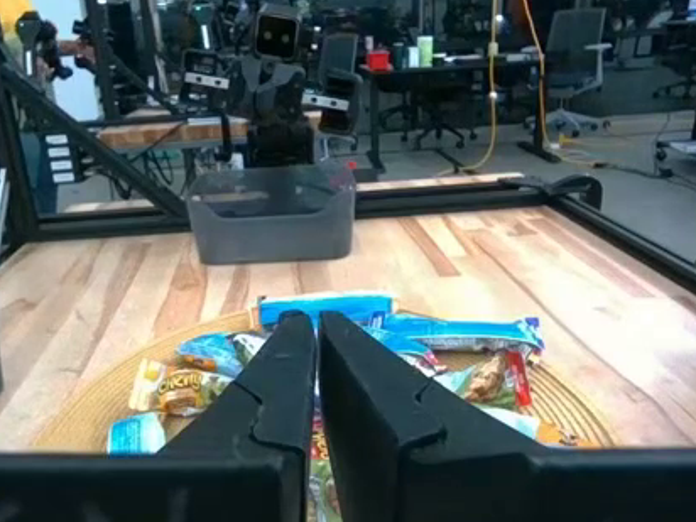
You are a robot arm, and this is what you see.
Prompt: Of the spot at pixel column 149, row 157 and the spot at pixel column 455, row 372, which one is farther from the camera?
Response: spot at pixel column 149, row 157

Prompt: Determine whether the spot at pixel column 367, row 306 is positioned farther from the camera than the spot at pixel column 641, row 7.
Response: No.

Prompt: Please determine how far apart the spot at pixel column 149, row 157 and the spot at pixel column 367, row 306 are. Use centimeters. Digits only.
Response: 142.4

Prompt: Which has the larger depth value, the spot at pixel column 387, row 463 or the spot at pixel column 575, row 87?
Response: spot at pixel column 575, row 87

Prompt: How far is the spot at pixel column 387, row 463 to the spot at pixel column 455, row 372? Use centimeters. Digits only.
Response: 34.1

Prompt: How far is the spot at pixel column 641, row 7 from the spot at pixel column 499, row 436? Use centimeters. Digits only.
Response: 578.5

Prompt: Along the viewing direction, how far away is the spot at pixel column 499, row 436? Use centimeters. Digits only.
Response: 6.3

